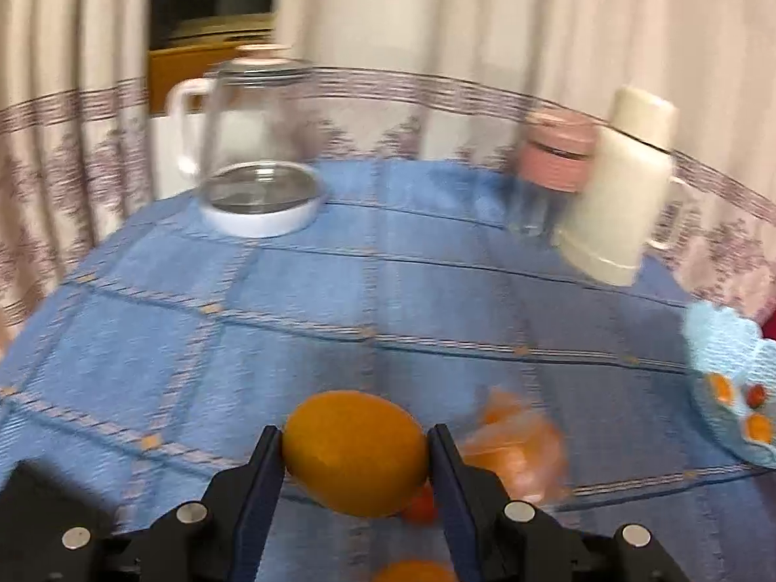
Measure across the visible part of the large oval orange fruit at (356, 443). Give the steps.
Actual size ≈ 3.6 cm
Edge pixels: (341, 513), (367, 393)
Size in the image = √((367 - 341)² + (513 - 393)²) = 123 px
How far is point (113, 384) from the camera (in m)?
0.234
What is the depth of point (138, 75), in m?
0.479
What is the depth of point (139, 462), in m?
0.199
